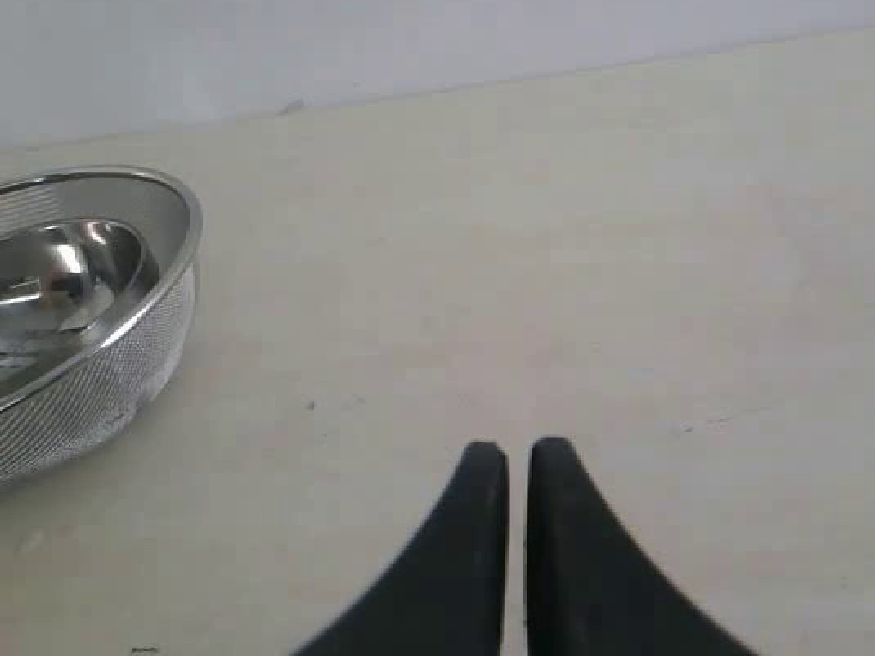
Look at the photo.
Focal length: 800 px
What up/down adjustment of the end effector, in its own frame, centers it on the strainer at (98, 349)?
6.3 centimeters down
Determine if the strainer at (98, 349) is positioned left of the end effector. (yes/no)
yes
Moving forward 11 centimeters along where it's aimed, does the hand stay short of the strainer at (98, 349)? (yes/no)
yes
